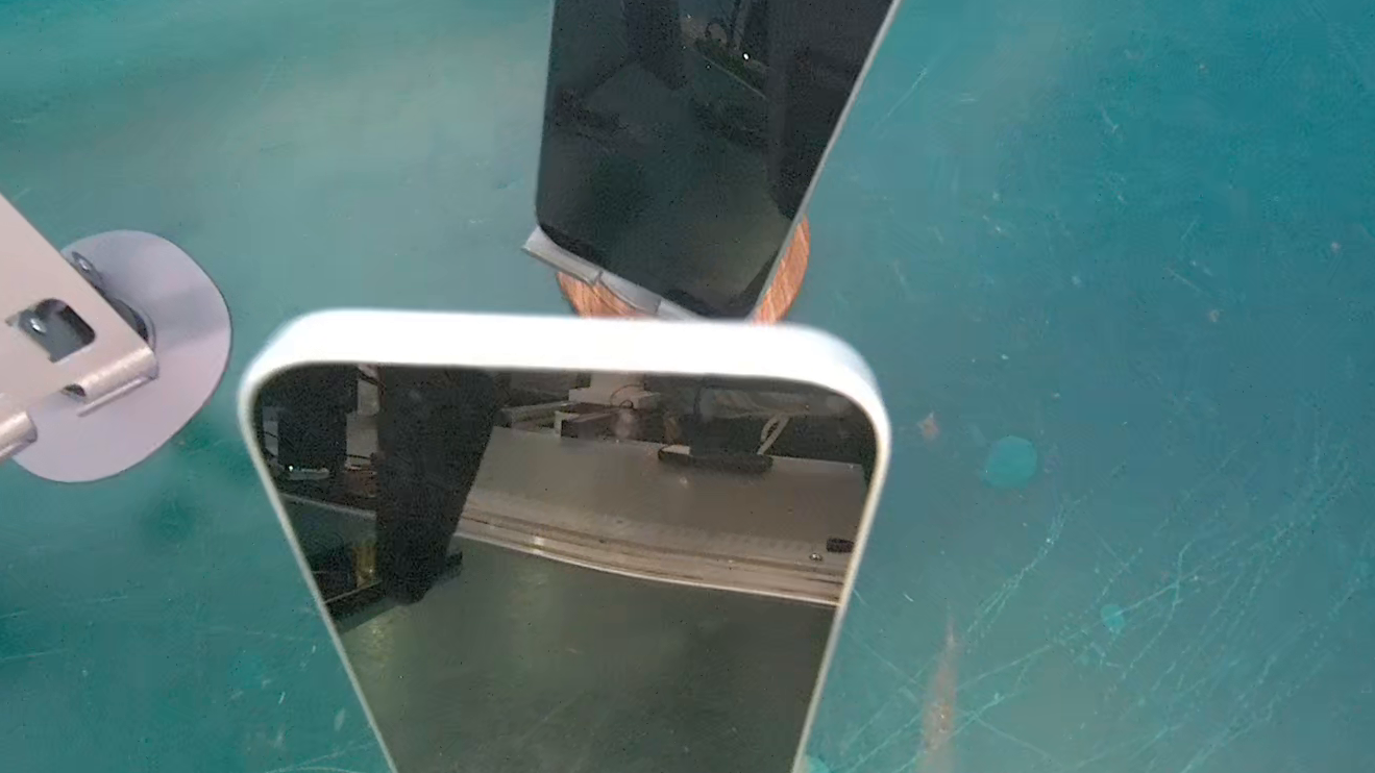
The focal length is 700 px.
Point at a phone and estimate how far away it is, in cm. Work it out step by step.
Location: (582, 603)
Opposite edges: (318, 608), (839, 625)
Span in pixels = sqrt((839 - 318)^2 + (625 - 608)^2) = 521 px
Actual span ≈ 7.2 cm
Distance = focal length * actual span / span in pixels = 700 * 7.2 / 521 = 9.7 cm
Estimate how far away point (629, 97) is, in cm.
16.9
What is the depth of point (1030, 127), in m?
0.272
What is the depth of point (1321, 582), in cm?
22.5
